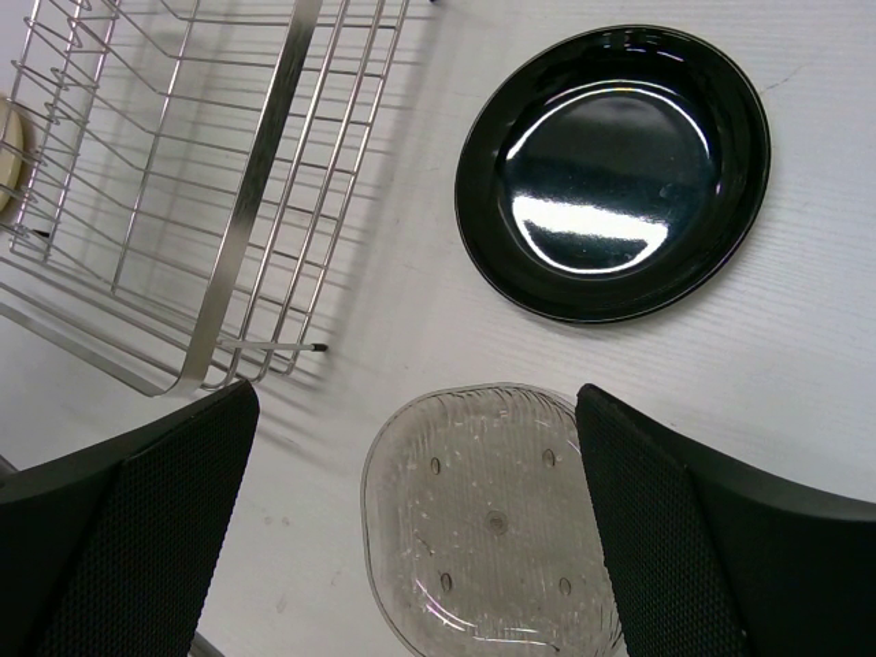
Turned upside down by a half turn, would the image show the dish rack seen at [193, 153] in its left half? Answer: no
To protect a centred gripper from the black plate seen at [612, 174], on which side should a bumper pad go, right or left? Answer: right
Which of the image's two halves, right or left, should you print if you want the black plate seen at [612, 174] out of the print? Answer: left
